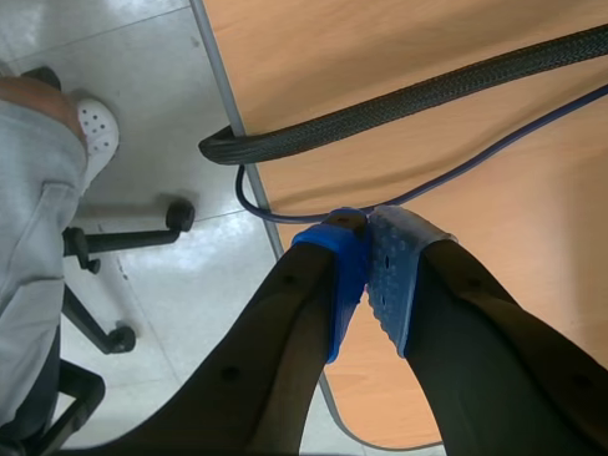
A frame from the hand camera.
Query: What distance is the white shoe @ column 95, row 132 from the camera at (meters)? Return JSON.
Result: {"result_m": 1.024}
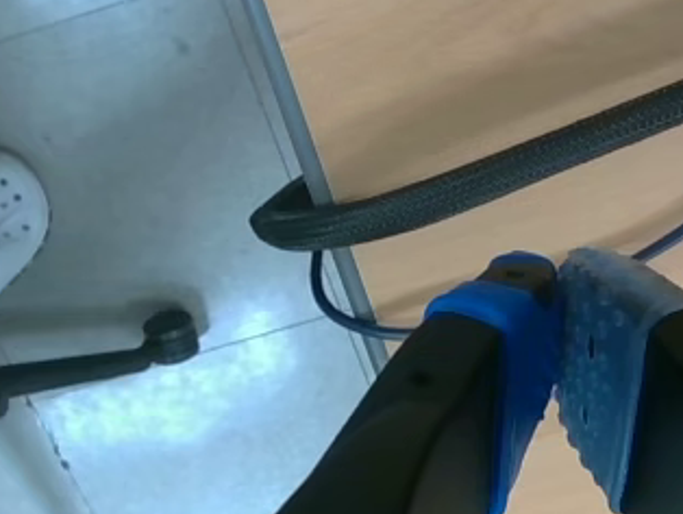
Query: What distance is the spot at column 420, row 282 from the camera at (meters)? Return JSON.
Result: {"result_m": 0.344}
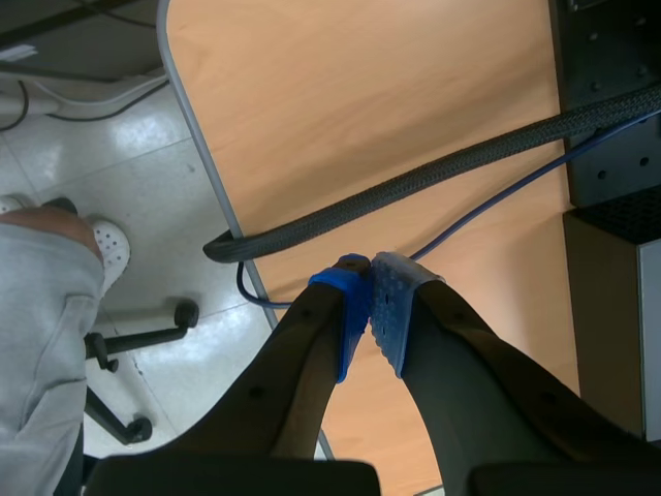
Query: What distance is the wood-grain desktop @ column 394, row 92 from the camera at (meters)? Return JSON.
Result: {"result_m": 0.266}
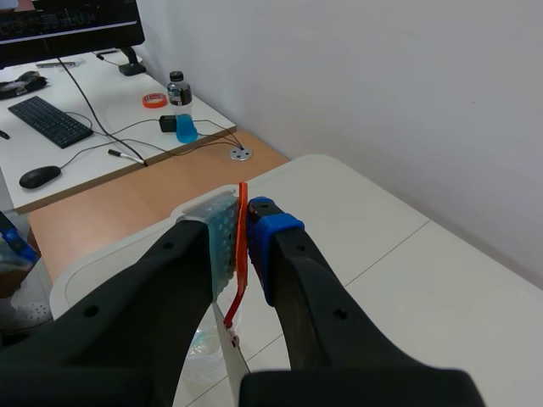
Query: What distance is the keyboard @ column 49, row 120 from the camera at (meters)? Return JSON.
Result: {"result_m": 1.153}
